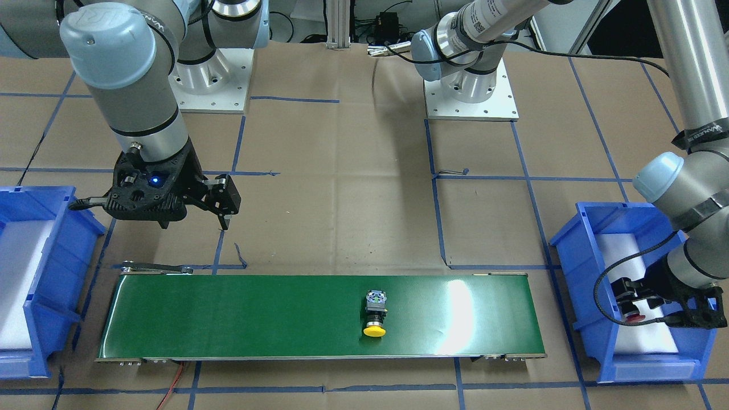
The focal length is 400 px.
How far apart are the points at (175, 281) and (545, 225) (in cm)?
81.1
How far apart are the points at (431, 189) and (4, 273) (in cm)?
90.7
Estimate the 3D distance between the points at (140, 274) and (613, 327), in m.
0.868
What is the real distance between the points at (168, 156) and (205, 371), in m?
0.461
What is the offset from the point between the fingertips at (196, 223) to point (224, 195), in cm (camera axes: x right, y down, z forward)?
6.9, -4.2, -7.2
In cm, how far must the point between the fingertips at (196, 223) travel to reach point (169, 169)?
17.1
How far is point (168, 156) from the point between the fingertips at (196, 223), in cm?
17.5
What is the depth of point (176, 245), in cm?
86.3
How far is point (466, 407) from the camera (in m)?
0.732
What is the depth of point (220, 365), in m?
0.739
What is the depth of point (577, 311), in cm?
81.4
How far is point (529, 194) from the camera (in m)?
0.976
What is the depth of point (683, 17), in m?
0.592
